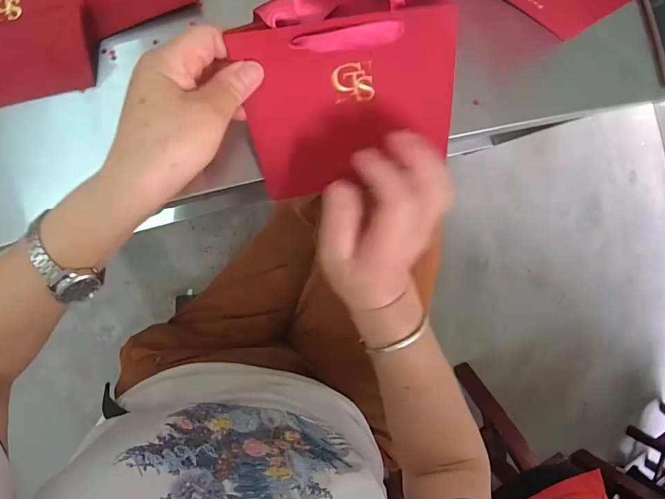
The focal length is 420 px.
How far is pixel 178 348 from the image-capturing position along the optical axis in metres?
0.42

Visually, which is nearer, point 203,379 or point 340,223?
point 340,223

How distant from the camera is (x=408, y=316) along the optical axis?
32.6 cm

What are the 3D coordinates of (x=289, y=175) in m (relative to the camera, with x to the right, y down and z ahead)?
(-0.031, -0.053, 0.300)

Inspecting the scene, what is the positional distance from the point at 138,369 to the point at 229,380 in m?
0.13

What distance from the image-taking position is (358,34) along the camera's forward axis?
0.712 ft

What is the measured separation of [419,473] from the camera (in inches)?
13.04

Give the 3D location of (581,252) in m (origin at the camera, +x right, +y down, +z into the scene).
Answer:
(0.924, 0.029, 1.358)

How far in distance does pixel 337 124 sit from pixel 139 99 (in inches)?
5.23

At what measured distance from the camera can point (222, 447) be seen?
287 mm

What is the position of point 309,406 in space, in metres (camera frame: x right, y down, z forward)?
(-0.017, 0.144, 0.370)

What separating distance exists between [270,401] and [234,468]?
0.09 meters

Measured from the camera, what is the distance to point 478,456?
1.076 feet

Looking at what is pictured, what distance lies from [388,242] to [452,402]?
0.16m

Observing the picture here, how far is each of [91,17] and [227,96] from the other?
0.16m

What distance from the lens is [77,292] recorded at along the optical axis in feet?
0.71

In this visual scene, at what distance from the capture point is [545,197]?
1.25 meters

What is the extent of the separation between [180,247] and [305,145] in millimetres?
822

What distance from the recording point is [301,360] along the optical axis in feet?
1.45
